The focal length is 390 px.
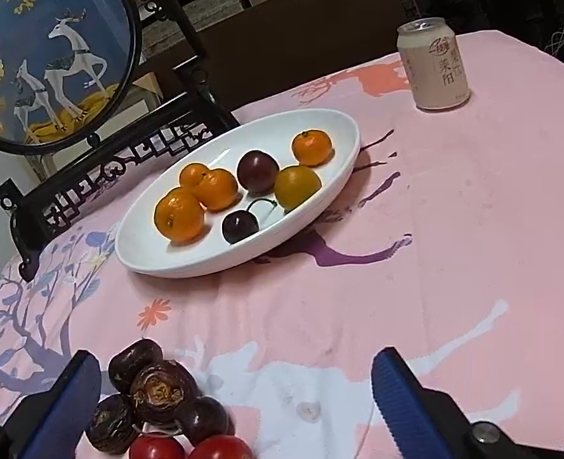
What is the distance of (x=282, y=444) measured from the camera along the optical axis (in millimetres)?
173

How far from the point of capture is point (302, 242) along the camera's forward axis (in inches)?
11.70

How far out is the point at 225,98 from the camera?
4.040 feet

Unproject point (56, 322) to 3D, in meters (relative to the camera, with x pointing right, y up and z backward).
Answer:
(-0.236, -0.097, -0.354)

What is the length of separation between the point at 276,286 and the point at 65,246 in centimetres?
39.3

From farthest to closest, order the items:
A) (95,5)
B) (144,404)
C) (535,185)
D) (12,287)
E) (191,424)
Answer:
1. (12,287)
2. (95,5)
3. (535,185)
4. (144,404)
5. (191,424)

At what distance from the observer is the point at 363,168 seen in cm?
34.4

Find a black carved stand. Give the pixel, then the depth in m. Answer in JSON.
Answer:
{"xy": [41, 50], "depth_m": 0.428}

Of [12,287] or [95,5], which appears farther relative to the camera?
[12,287]

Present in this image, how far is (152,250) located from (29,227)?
317mm

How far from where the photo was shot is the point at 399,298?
218mm

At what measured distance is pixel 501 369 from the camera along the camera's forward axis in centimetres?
15.5

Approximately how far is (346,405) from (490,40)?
0.564 m

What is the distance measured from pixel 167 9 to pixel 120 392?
1.555ft

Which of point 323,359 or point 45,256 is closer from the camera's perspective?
point 323,359

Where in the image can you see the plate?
[180, 260]

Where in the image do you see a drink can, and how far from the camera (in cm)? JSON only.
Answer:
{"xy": [432, 64], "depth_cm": 34.7}

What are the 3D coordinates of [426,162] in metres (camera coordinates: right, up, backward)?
(0.122, 0.056, -0.310)

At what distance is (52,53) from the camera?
43.6cm

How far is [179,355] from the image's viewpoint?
0.822 ft
